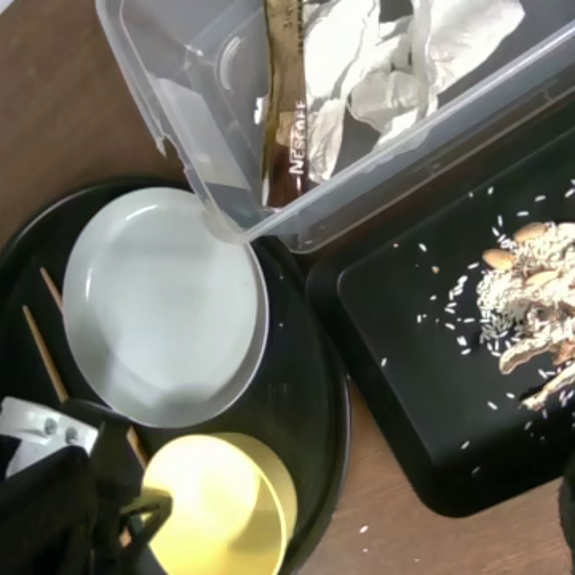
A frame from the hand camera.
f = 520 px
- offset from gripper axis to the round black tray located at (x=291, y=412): Left by 0.026m; down by 0.176m
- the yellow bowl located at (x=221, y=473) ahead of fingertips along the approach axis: 0.237m
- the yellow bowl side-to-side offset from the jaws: Left by 0.083m
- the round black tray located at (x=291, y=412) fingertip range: 0.300m
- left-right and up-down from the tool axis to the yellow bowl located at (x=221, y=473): Left by 0.083m; down by 0.232m
